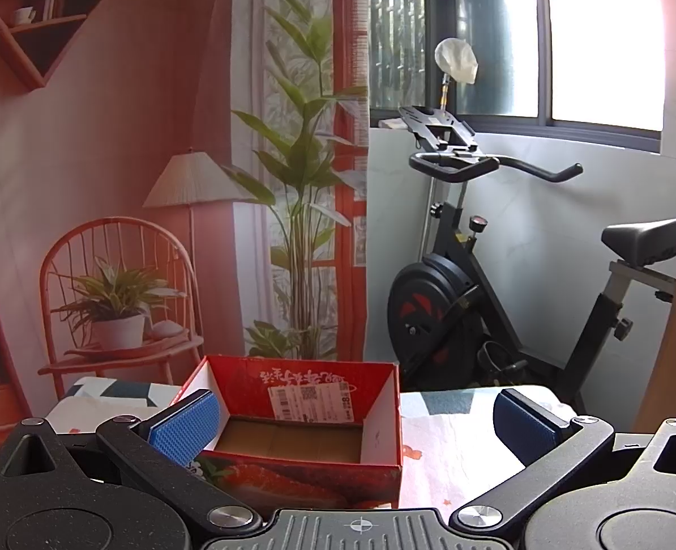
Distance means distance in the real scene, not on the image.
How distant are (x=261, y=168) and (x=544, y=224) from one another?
90.4 centimetres

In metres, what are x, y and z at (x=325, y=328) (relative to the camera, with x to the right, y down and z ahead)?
(-0.038, 0.156, 1.246)

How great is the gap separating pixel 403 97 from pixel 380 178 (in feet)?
1.701

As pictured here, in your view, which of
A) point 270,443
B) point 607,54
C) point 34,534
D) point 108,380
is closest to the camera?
point 34,534

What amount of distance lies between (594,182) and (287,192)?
88.7 centimetres

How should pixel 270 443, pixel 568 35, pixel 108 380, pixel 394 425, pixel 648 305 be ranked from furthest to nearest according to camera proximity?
pixel 568 35 > pixel 648 305 > pixel 108 380 > pixel 270 443 > pixel 394 425

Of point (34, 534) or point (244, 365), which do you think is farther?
point (244, 365)

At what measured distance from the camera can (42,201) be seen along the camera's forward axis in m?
0.793

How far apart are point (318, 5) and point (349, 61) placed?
18.4cm

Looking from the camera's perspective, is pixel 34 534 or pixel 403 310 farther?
pixel 403 310

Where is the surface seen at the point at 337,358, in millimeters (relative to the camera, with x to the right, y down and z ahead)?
(-3, 256, 1296)

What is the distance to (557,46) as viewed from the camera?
4.024 ft

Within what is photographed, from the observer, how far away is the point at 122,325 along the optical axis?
0.966 meters

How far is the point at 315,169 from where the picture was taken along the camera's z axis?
3.603ft

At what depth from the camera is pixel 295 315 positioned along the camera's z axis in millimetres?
1191

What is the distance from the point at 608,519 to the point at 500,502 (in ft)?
0.063

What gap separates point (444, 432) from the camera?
654 mm

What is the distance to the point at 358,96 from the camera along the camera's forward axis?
3.595ft

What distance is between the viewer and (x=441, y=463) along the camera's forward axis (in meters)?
0.581

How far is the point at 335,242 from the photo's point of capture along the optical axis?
1186 mm

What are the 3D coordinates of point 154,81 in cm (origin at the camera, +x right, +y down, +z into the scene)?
(-42.8, -45.2, 84.5)

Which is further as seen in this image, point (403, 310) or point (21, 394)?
point (403, 310)

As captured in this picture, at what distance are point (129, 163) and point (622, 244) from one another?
1111mm
